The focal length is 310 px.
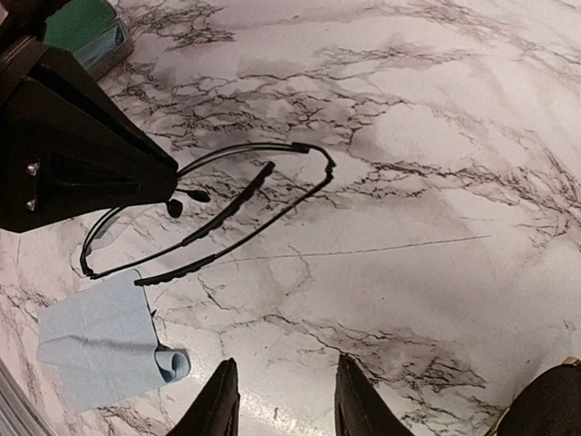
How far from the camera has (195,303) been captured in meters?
0.184

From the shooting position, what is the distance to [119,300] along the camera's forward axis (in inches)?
7.73

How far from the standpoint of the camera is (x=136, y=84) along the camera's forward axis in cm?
25.0

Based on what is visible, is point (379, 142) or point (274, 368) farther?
point (379, 142)

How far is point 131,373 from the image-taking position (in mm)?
175

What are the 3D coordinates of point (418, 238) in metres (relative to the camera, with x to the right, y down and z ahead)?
(0.076, 0.013, 0.165)

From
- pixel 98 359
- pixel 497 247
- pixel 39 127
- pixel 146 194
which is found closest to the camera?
pixel 39 127

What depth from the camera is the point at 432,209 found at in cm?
16.7

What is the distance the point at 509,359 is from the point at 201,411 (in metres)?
0.168

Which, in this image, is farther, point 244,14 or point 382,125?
point 244,14

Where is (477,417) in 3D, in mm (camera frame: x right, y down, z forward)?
(111, 115, 129)

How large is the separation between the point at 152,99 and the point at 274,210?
152 millimetres

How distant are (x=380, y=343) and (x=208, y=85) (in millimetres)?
217

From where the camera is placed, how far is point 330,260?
17.3 cm

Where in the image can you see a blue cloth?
(95, 341)

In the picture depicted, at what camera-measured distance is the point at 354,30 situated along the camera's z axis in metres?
0.213

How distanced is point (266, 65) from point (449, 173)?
152 millimetres

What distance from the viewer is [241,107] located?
21.4cm
